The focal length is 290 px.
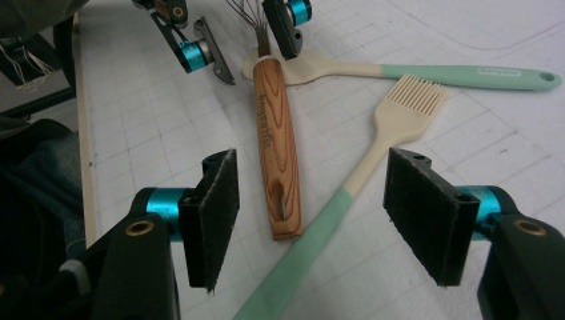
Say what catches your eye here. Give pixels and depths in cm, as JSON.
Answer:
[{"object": "pastry brush", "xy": [373, 160], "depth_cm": 16.0}]

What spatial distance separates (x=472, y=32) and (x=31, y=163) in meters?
0.452

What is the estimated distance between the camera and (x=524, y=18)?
0.715 ft

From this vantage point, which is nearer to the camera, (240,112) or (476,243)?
(476,243)

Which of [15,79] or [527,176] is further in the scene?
[15,79]

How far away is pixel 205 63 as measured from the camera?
0.560 ft

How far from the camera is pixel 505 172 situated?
151 mm

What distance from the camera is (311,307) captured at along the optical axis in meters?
0.129

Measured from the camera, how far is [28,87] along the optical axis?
1416 millimetres

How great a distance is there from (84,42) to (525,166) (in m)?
0.381

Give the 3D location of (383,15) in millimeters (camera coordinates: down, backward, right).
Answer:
(-122, -245, 85)

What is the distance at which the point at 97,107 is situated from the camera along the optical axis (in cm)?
23.1

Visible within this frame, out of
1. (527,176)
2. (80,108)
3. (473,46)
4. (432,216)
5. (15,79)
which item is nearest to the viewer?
(432,216)

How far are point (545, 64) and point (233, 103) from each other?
21.0cm

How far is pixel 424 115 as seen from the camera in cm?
17.0

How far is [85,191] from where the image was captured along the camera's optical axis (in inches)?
7.29

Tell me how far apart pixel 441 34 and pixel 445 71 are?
5.2cm

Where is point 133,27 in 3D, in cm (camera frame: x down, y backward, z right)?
(-13.6, -29.6, -15.3)
